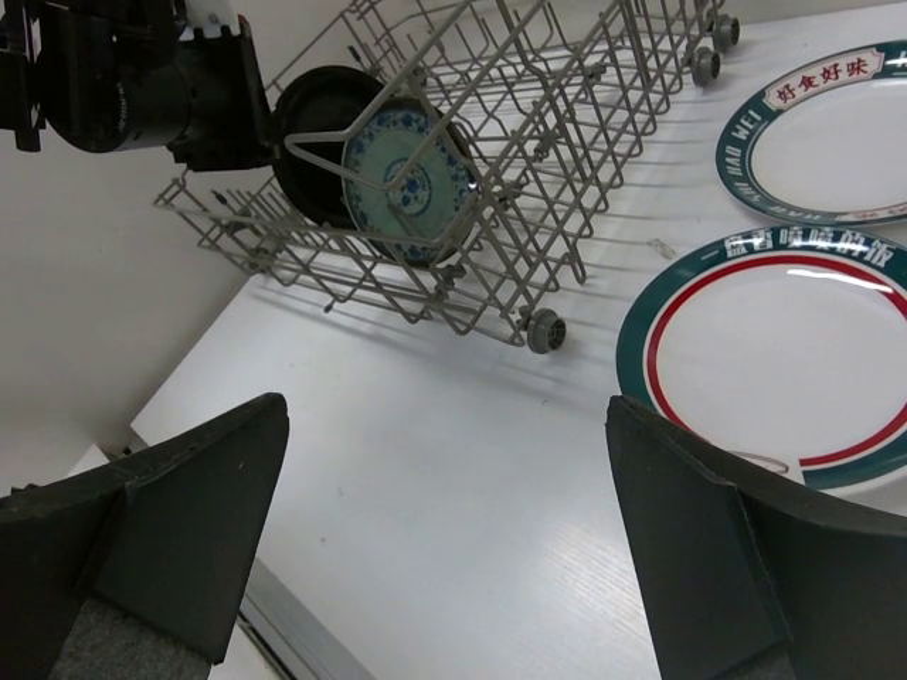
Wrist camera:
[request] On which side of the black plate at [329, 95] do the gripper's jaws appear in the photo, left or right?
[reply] right
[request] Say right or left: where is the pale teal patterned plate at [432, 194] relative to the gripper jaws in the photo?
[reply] left
